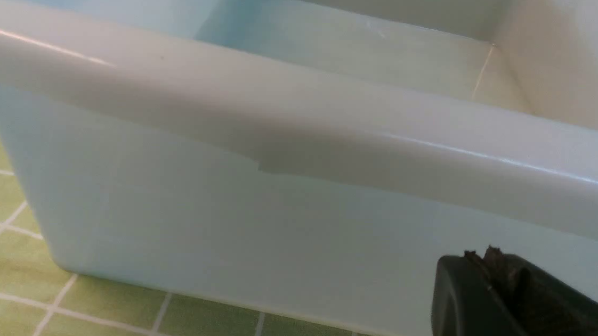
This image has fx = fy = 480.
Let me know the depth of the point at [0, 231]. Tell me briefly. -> Around 242 mm.
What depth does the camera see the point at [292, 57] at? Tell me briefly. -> About 482 mm.
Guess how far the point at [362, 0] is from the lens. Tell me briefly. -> Looks like 601 mm.
